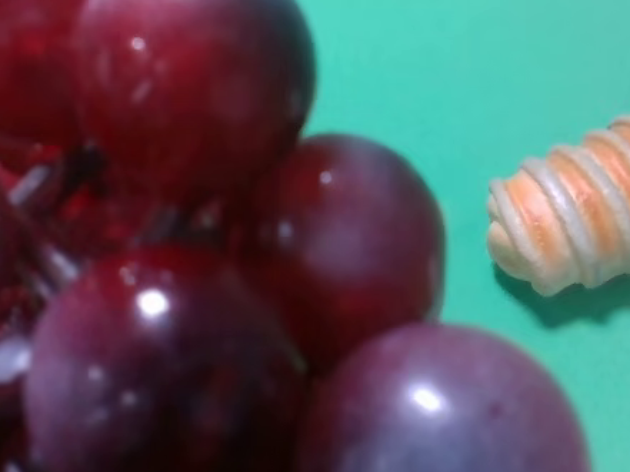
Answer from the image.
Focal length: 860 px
(1) Could you check which is nearer to the camera, the roll seen at x=622, y=207 or pixel x=319, y=22?
Solution: The roll seen at x=622, y=207.
(2) How far from pixel x=436, y=76 is the roll seen at x=622, y=207? Round it.
Solution: 14 centimetres.
(3) Please report the distance between the lens and pixel x=480, y=99. Round it.
Solution: 42 centimetres.
